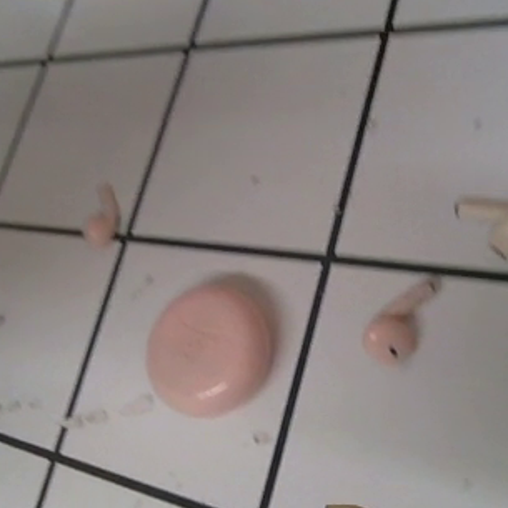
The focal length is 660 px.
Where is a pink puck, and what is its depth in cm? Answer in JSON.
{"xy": [209, 340], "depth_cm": 23.8}
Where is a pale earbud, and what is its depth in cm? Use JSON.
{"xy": [390, 338], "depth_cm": 21.9}
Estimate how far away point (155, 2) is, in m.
0.34
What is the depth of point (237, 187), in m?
0.28
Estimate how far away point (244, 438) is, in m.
0.24
